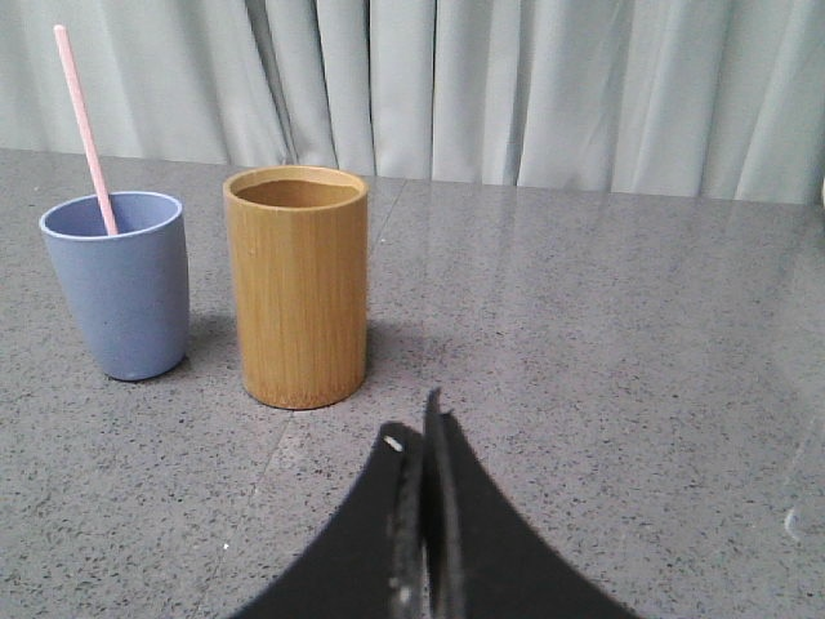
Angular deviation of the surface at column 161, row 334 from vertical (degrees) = 8
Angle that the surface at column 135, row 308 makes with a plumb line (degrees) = 7
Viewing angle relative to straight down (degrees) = 61
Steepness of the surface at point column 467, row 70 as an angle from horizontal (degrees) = 89
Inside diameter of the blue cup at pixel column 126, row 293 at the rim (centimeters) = 7.5
